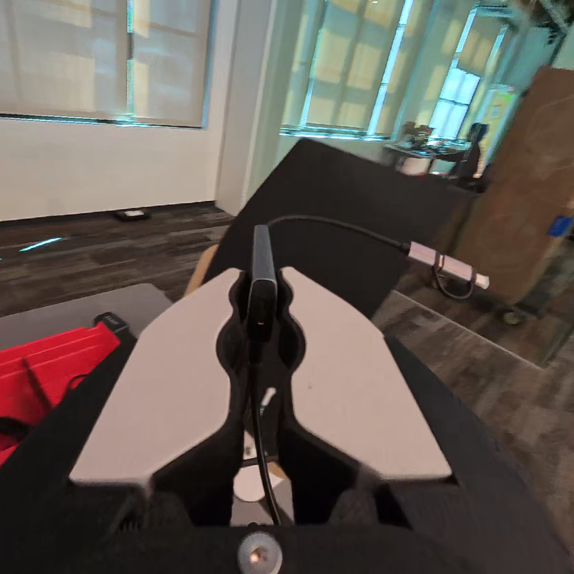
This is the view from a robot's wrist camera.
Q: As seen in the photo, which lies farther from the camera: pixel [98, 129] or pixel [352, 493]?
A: Pixel [98, 129]
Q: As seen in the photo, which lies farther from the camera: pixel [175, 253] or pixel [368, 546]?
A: Pixel [175, 253]
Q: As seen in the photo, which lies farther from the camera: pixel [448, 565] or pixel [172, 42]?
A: Pixel [172, 42]
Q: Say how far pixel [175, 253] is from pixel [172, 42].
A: 1.72 m
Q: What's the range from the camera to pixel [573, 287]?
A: 3.25 m
